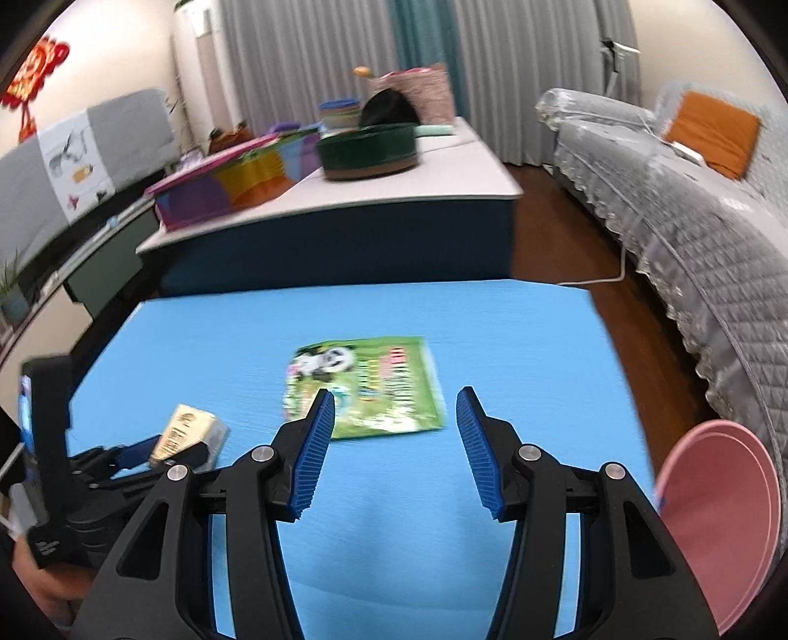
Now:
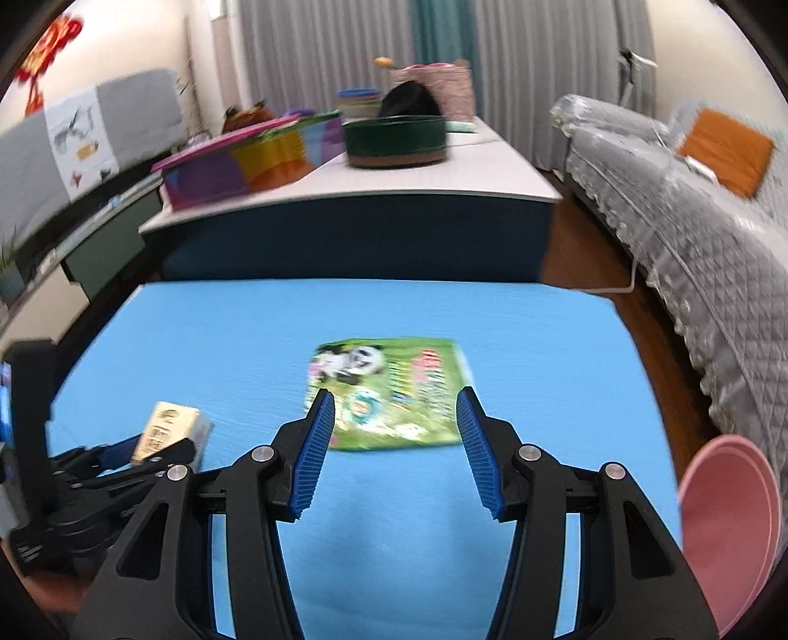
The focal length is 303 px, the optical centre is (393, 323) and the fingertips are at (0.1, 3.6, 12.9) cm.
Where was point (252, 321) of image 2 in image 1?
[241, 329]
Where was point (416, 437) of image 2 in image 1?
[384, 428]
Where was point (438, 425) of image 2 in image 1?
[403, 415]
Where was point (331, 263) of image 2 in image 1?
[312, 272]
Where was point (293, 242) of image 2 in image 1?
[277, 255]
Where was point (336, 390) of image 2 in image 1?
[312, 387]
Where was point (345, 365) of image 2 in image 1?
[319, 365]
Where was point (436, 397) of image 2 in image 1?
[401, 390]
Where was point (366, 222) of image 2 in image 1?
[341, 232]
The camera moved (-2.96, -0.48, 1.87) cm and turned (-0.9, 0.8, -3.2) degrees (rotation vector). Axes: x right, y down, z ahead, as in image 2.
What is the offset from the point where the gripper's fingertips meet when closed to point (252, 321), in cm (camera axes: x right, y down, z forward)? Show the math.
In image 1: (241, 329)
Lens distortion: too large to triangulate
Depth by eye ≈ 29.9 cm
Right of the camera ≈ -15.1 cm
Down from the camera ≈ -0.2 cm
From the fingertips = (right, down, depth) - fingertips = (-15.1, -0.2, 29.9) - (0.1, 3.6, 12.9) = (-15.2, -3.8, 17.0) cm
Between the fingers? no
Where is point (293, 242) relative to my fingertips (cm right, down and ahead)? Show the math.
In image 1: (277, 255)
Lens distortion: too large to triangulate
Depth by eye ≈ 32.3 cm
Right of the camera ≈ -11.4 cm
Down from the camera ≈ -9.2 cm
From the fingertips = (right, down, depth) - fingertips = (-11.4, -9.2, 32.3) - (0.1, 3.6, 12.9) = (-11.5, -12.8, 19.4) cm
Between the fingers? no
